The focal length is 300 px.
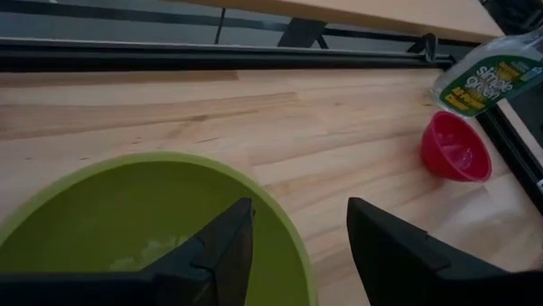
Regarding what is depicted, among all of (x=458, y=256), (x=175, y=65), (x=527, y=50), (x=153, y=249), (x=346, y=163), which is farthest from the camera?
(x=527, y=50)

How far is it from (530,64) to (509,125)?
18.0cm

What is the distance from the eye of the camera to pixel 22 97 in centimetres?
26.2

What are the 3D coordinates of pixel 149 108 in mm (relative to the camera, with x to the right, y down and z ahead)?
(-125, -45, 307)

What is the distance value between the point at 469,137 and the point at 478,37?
0.46m

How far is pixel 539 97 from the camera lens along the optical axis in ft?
9.76

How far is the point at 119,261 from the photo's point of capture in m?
0.22

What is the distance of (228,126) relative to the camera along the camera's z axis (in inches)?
13.22

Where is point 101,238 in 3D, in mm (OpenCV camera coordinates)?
(-118, 59, 205)

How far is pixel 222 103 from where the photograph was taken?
0.35 metres

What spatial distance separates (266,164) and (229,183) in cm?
11.7

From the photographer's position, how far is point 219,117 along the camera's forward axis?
1.104ft

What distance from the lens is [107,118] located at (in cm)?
28.4

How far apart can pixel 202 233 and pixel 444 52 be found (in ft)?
2.42

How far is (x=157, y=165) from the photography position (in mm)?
201

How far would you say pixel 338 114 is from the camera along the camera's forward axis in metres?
0.42

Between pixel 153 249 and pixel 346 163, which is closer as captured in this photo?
pixel 153 249

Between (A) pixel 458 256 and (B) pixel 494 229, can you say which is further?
(B) pixel 494 229

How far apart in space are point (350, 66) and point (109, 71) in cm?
35.2

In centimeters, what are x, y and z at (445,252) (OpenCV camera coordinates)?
(3.9, 2.2, 6.5)

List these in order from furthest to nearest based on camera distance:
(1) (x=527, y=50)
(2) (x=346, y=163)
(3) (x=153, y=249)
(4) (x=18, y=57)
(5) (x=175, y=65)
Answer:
(1) (x=527, y=50) → (2) (x=346, y=163) → (5) (x=175, y=65) → (4) (x=18, y=57) → (3) (x=153, y=249)

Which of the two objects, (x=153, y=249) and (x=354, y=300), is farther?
(x=354, y=300)

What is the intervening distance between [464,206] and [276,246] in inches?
14.66
